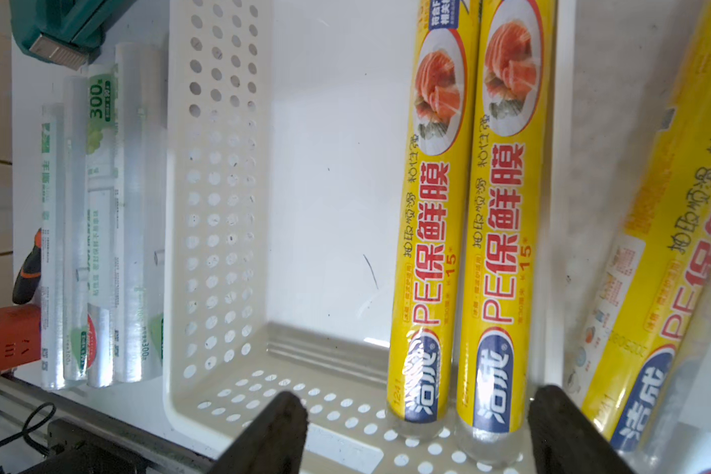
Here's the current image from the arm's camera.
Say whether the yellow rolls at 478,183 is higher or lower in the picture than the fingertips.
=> Higher.
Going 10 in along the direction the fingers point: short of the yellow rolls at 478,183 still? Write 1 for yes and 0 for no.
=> 0
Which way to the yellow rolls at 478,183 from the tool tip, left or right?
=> Right.
